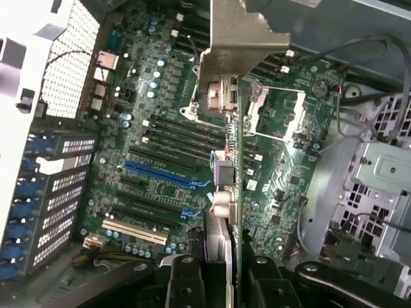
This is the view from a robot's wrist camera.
> Next, the distance between the spot at pixel [215, 223] and the green motherboard seen at [154, 147]. [inches] Format: JSON
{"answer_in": 9.5}
> Next, the distance between the spot at pixel [348, 94] and the spot at pixel [83, 97]. [inches] Format: JSON
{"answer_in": 13.6}
> Next, the distance between the spot at pixel [46, 290] and the spot at pixel [329, 8]. [inches] Format: JSON
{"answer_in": 14.9}
> Next, the distance between the spot at pixel [376, 6] and the spot at pixel [82, 101]. [inches] Format: JSON
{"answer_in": 12.1}
> From the camera, how far is the spot at pixel [82, 101] (inches)? Format: JSON
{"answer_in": 13.0}
